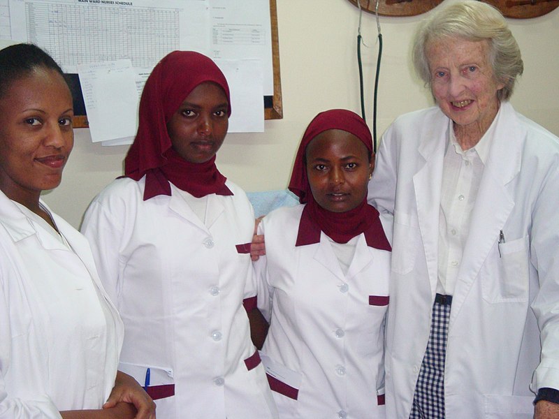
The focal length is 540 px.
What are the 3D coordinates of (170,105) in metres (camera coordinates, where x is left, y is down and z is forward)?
(0.28, -0.27, 1.39)

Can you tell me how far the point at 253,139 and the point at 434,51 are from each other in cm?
86

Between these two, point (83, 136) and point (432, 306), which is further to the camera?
point (83, 136)

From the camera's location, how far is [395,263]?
5.06 feet

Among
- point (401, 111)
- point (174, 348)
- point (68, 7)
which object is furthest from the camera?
point (401, 111)

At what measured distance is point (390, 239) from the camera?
5.35 feet

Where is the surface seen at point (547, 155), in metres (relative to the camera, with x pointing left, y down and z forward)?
(-0.68, -0.14, 1.39)

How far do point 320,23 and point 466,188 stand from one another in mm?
1030

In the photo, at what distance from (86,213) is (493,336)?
3.60 ft

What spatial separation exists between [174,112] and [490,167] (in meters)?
0.85

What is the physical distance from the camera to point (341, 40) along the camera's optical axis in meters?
2.24

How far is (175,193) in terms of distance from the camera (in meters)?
1.46

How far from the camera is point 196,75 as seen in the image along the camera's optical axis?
1.40m

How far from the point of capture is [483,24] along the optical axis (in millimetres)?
1432

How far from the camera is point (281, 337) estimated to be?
1539 millimetres

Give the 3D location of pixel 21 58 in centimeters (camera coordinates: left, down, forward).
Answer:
(49, -29, 104)

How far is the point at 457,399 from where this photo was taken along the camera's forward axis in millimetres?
1442

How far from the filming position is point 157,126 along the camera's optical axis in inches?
55.5

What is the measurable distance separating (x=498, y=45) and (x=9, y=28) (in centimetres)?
149

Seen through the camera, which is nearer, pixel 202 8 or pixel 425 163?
pixel 425 163

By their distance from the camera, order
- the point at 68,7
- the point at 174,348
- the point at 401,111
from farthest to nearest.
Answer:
1. the point at 401,111
2. the point at 68,7
3. the point at 174,348

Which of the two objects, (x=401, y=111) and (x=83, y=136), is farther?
(x=401, y=111)

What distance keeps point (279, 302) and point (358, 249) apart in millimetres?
272
